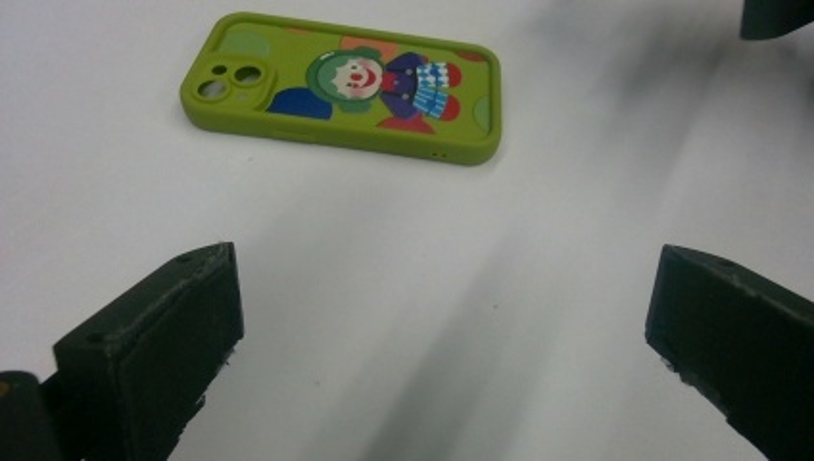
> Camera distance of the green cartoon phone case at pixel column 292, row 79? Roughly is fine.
I'd estimate 20 centimetres.
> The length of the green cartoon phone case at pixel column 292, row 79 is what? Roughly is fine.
15 centimetres.
